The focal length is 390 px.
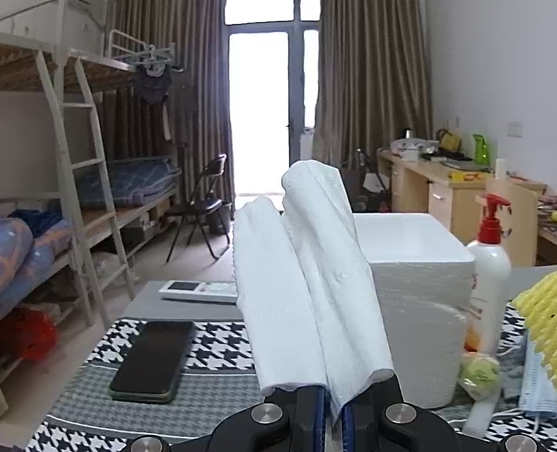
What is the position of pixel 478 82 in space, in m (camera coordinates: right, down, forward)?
(1.380, -1.033, 2.351)

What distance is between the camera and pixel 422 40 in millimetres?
3285

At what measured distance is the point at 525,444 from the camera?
5.5 centimetres

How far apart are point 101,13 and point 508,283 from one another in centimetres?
428.9

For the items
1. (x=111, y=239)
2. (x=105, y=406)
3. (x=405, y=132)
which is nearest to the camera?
(x=105, y=406)

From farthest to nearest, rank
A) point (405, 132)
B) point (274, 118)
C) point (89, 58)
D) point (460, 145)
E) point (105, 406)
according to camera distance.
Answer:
1. point (274, 118)
2. point (405, 132)
3. point (460, 145)
4. point (89, 58)
5. point (105, 406)

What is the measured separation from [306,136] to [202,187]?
1.127m

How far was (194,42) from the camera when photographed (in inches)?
135.27

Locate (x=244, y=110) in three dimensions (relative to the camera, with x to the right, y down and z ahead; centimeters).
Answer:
(-35.7, -115.0, 375.2)

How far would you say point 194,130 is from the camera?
363.6cm

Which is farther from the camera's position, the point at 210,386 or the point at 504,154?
the point at 504,154

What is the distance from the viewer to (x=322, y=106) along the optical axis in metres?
3.531

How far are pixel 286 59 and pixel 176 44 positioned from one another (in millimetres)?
1113

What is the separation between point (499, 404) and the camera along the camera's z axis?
0.315 m

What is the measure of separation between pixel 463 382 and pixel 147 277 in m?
2.522

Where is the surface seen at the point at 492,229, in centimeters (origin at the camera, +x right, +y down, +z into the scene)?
(22.1, 0.3, 36.1)

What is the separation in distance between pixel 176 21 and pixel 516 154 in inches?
127.52

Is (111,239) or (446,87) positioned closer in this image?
(111,239)

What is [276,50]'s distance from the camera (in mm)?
3606

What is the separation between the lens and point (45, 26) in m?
2.502

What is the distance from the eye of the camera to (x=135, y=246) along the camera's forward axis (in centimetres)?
289.9

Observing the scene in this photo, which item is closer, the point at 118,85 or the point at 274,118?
the point at 118,85

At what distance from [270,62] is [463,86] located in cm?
189.0
